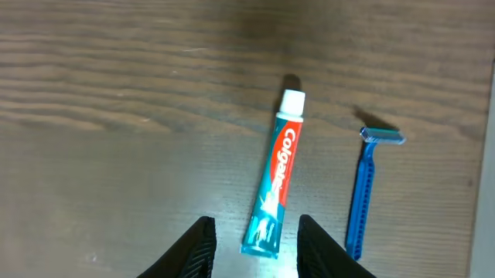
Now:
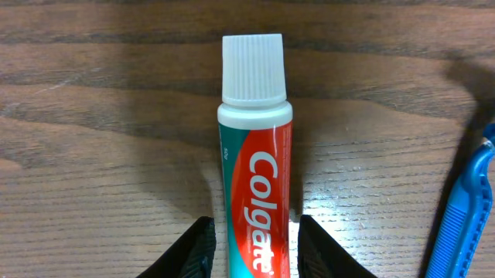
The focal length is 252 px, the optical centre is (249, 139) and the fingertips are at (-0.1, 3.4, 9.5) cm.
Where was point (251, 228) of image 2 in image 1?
[278, 161]
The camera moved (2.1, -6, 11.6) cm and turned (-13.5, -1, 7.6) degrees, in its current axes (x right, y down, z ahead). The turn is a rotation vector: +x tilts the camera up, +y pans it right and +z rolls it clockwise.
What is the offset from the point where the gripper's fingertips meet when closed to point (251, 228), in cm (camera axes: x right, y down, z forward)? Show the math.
Match in image 1: (278, 161)
Lens distortion: small
Corrected for the turn = (278, 161) rotated by (13.5, 1, -7.6) degrees = (281, 97)
Parallax in y = 97 - 228 = -131 px
Pixels from centre = 97 - 139 = -42 px
Depth = (focal length * move down - pixels from centre * move ahead) / parallax = (252 * (-6) - (-42) * 11.6) / (-131) = (-1512 - (-487.2)) / (-131) = -1024.8 / (-131) = 7.8 cm
Right of the camera = (x - centre x) * depth / focal length = (251 - 249) * 7.8 / 252 = 0.1 cm
Down from the camera = (y - centre y) * depth / focal length = (228 - 139) * 7.8 / 252 = 2.8 cm
From the fingertips = (right, down, depth) - fingertips = (0.1, 2.8, 7.8) - (-0.1, 3.4, 9.5) = (0.2, -0.6, -1.7) cm
Would closing now pinch that exact spot? maybe
